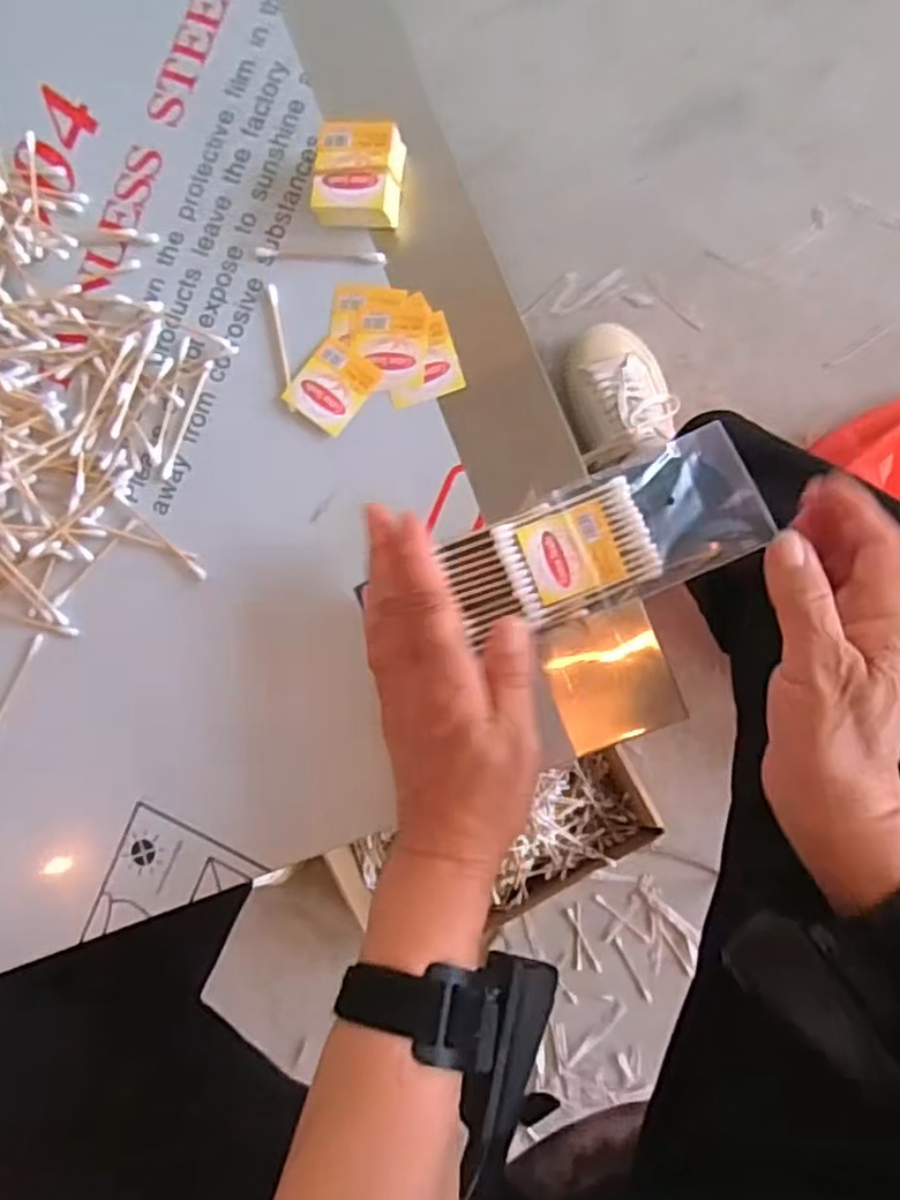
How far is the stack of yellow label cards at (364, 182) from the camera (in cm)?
39.7
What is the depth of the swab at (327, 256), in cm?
40.9
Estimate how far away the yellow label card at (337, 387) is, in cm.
40.5
